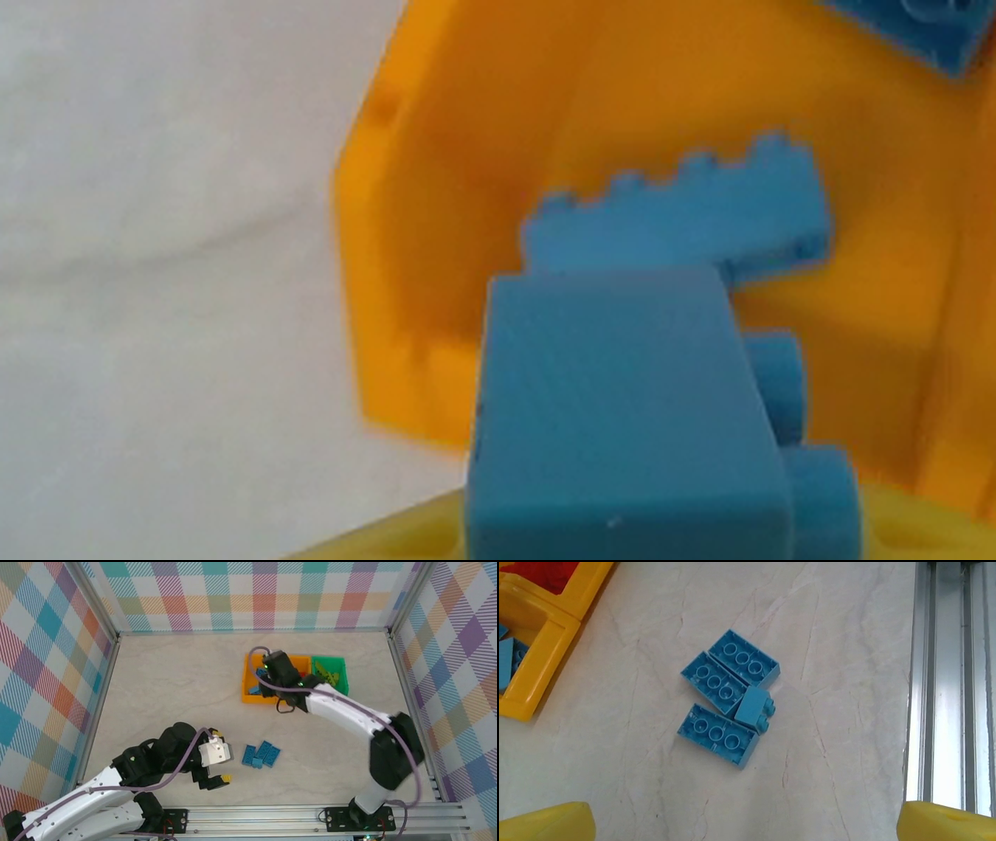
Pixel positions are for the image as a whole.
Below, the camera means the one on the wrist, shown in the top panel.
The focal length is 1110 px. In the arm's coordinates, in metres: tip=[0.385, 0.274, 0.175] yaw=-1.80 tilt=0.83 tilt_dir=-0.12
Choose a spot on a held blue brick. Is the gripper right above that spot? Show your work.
Held blue brick: pixel (628, 490)
Where the gripper would land: (660, 544)
Gap right in the image ≈ 0.003 m
Gap up in the image ≈ 0.003 m
Image right, in the arm's axes = (cos(yaw), sin(yaw)) = (cos(-1.80), sin(-1.80)) = (-0.227, -0.974)
Image up, in the arm's axes = (-sin(yaw), cos(yaw)) = (0.974, -0.227)
Move = gap right · image right + gap up · image up = 0.003 · (-0.227, -0.974) + 0.003 · (0.974, -0.227) = (0.002, -0.004) m
Target = tip + move = (0.385, 0.274) + (0.002, -0.004) = (0.387, 0.270) m
Distance to move = √(0.002² + (-0.004)²) = 0.004 m
Lined up (within 0.02 m)? 0.004 < 0.02, so yes
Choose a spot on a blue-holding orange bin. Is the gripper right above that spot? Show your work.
Blue-holding orange bin: pixel (474, 83)
Where the gripper would land: (660, 544)
Gap right in the image ≈ -0.047 m
Gap up in the image ≈ 0.088 m
Image right, in the arm's axes = (cos(yaw), sin(yaw)) = (cos(-1.80), sin(-1.80)) = (-0.227, -0.974)
Image up, in the arm's axes = (-sin(yaw), cos(yaw)) = (0.974, -0.227)
Move = gap right · image right + gap up · image up = -0.047 · (-0.227, -0.974) + 0.088 · (0.974, -0.227) = (0.096, 0.026) m
Target = tip + move = (0.385, 0.274) + (0.096, 0.026) = (0.481, 0.300) m
Distance to move = √(0.096² + 0.026²) = 0.099 m
Lined up (within 0.02 m)? 0.099 ≥ 0.02, so no
